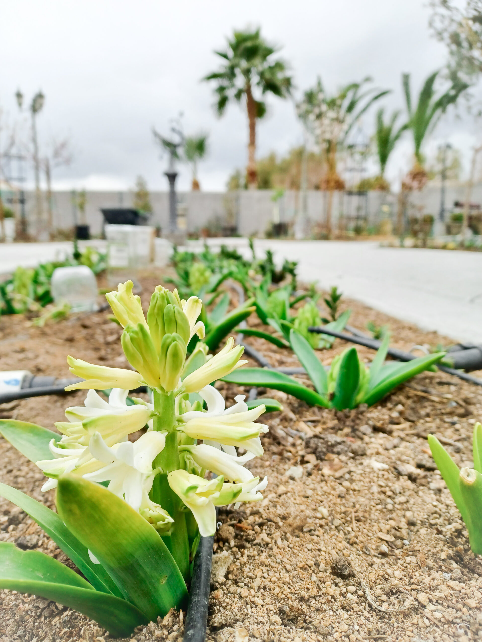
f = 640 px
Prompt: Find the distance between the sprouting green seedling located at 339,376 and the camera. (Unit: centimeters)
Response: 65.8 cm.

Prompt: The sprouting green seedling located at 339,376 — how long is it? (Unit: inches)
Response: 9.3 in.

